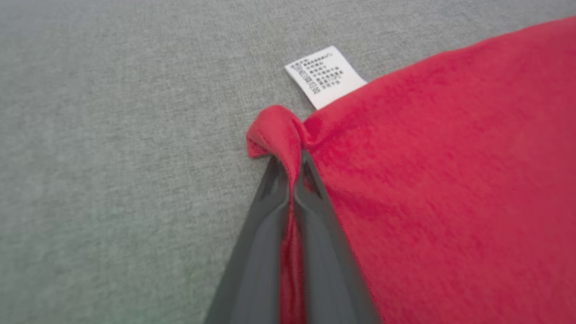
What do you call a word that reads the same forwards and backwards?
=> It's called a palindrome.
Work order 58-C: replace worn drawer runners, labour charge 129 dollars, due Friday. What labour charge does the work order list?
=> The work order lists a labour charge of 129 dollars.
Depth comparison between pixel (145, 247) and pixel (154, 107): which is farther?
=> pixel (154, 107)
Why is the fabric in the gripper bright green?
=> It isn't green; the fabric in the gripper is red.
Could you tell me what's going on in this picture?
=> A dark gripper is pinching a piece of red fabric with a small white printed tag, on a grey textured surface.
